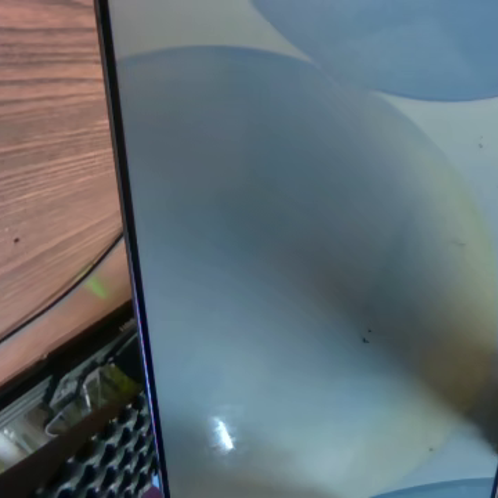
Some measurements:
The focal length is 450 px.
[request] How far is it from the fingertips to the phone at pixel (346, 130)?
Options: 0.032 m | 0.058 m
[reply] 0.058 m
